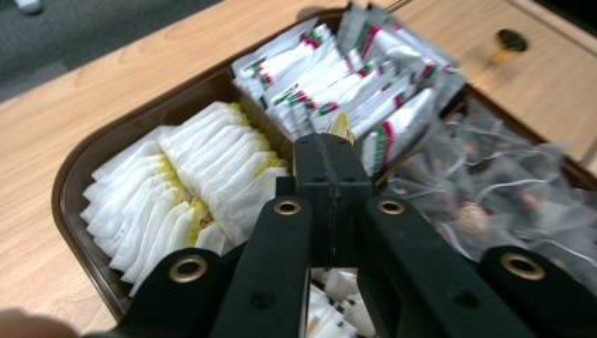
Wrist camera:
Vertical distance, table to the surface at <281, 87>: 56mm
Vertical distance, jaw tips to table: 118mm
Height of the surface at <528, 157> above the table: 65mm
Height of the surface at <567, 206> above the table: 61mm
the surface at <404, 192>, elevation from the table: 47mm
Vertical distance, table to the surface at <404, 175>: 50mm
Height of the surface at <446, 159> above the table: 56mm
